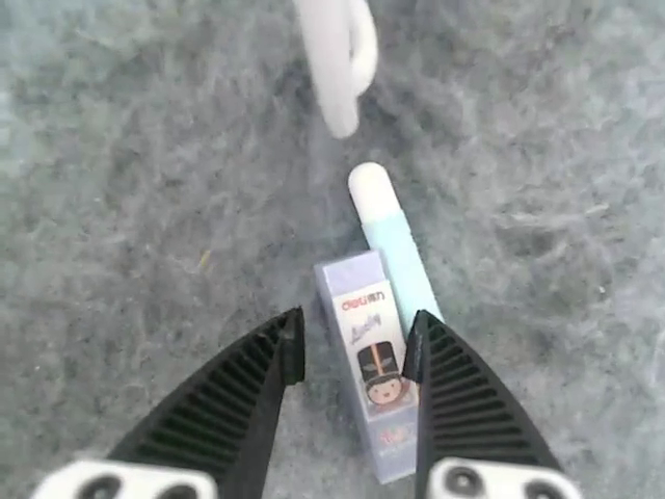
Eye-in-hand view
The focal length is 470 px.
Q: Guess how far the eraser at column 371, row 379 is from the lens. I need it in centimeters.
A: 12.7 centimeters
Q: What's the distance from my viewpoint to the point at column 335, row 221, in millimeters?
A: 133 millimeters
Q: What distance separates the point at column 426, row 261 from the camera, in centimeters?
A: 13.6 centimeters
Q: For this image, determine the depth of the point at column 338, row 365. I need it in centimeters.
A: 13.6 centimeters
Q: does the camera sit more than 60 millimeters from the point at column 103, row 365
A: Yes
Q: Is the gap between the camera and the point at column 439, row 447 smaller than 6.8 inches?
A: Yes
